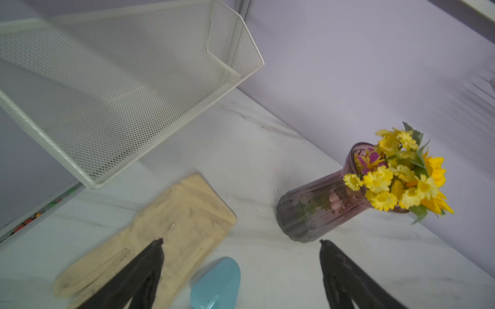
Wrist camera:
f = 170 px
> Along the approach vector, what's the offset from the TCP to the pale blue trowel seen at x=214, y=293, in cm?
That'd be 7.9cm.
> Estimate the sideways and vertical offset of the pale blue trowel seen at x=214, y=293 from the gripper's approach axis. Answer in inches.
The gripper should go 1.7in left and 8.0in down.
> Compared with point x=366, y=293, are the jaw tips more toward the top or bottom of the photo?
The jaw tips are nearer the top of the photo than point x=366, y=293.
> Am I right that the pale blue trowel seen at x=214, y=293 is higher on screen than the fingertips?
No.
